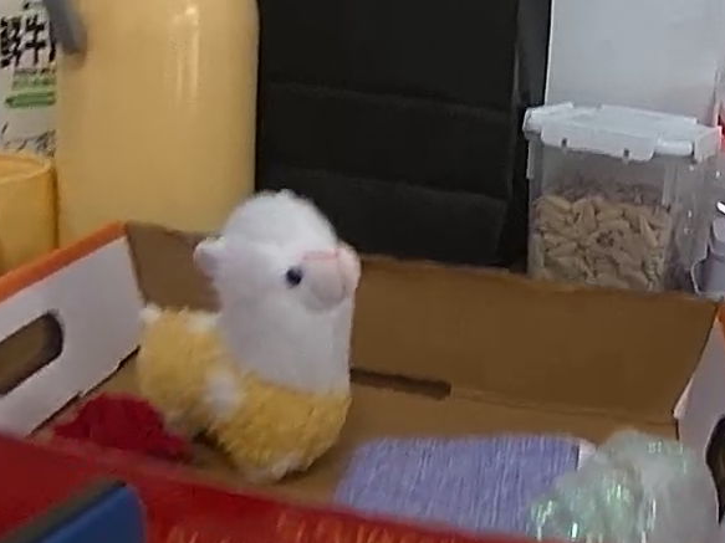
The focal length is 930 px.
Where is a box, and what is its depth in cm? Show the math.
Position in the image: (614, 178)
Edge pixels: (530, 187), (701, 206)
Apparent size = sqrt((701 - 530)^2 + (206 - 187)^2) = 172 px
Physical size: about 11.7 cm
Distance from the camera = focal length * physical size / apparent size = 930 * 11.7 / 172 = 63.3 cm
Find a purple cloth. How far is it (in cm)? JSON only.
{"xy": [483, 481], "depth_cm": 36.8}
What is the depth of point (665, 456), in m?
0.307
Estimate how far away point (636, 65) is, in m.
0.703
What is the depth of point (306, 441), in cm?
37.1
